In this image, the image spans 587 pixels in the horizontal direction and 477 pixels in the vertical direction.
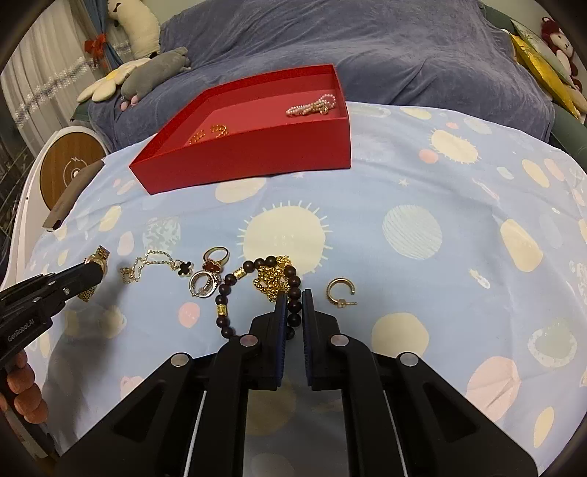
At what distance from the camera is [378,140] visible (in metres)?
0.210

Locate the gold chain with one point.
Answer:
(272, 280)

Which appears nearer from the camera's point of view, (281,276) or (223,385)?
(223,385)

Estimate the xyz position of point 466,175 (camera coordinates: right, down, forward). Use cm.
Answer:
(16.4, -5.9, 16.1)

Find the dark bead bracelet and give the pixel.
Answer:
[294,293]

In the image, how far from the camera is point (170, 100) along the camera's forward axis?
69.8cm

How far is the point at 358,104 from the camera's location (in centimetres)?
27.7

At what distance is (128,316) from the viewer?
145mm

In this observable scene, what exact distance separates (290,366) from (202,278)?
0.089 m

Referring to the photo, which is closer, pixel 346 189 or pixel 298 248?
pixel 298 248

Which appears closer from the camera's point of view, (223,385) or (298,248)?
(223,385)

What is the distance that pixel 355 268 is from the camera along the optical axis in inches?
5.54

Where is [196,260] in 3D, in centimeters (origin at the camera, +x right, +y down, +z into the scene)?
(-7.6, 1.8, 16.6)

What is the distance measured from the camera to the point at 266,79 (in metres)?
0.318

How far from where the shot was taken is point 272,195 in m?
0.191

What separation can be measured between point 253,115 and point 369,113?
171 millimetres

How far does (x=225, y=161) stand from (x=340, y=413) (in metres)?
0.213

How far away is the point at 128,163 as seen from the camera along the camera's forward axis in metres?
0.323

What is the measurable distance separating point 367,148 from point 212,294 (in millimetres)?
193
